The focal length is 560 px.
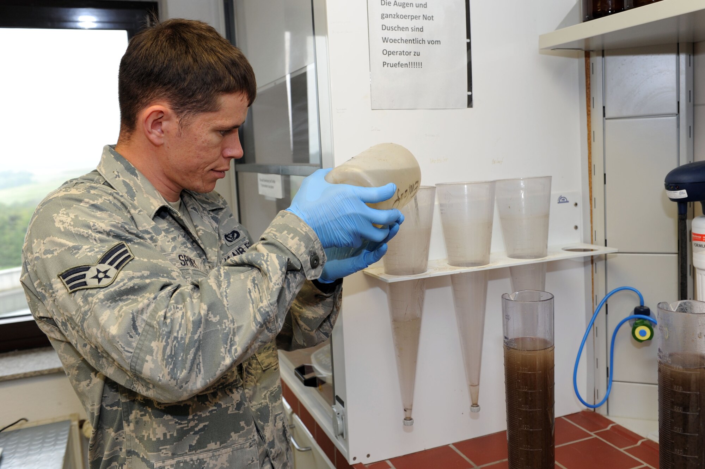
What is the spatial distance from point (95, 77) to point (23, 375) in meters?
1.24

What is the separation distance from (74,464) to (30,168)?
120 cm

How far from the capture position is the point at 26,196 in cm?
234

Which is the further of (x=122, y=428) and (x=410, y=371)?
(x=410, y=371)

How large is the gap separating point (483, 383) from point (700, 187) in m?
0.67

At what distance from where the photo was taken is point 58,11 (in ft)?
7.41

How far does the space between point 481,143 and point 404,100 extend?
231mm

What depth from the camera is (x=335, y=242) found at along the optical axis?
949 millimetres

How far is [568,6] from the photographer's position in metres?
1.42

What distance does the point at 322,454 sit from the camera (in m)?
1.59

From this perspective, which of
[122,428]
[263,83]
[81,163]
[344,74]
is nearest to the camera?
[122,428]

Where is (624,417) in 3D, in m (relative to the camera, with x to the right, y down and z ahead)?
(0.71, 0.48, 1.47)

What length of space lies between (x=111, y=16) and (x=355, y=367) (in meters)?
1.88

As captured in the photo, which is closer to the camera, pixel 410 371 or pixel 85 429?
pixel 410 371

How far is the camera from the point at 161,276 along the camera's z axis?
85 cm

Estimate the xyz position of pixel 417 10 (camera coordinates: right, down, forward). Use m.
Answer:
(0.15, -0.51, 1.28)

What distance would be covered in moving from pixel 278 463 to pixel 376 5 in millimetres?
997

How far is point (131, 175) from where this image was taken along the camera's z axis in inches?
39.8

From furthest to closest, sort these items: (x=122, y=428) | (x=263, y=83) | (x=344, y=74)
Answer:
(x=263, y=83) > (x=344, y=74) > (x=122, y=428)

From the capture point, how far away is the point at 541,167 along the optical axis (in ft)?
4.72

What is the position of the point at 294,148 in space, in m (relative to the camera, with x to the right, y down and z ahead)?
(-0.17, -0.25, 1.65)

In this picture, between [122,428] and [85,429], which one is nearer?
[122,428]

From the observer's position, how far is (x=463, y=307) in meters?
1.36
